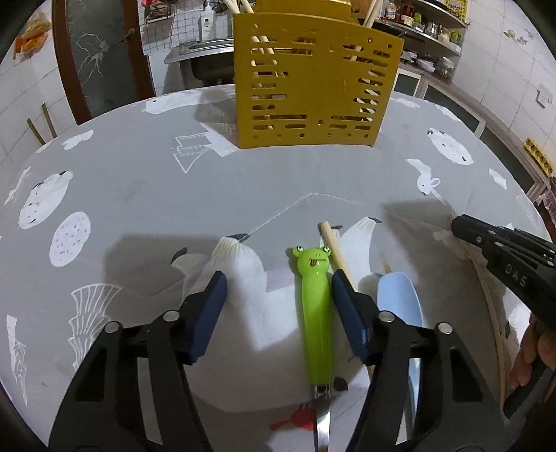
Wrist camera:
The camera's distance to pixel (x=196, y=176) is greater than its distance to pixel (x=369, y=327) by 9.7 cm.
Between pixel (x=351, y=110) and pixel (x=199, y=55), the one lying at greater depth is pixel (x=199, y=55).
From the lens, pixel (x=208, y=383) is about 8.4 cm away.
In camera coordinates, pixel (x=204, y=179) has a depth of 16.6 cm.
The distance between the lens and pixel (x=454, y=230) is 14.7 cm.
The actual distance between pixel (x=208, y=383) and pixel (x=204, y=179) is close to 14.6 cm.
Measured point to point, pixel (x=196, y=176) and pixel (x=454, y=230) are 23.3 cm apart.
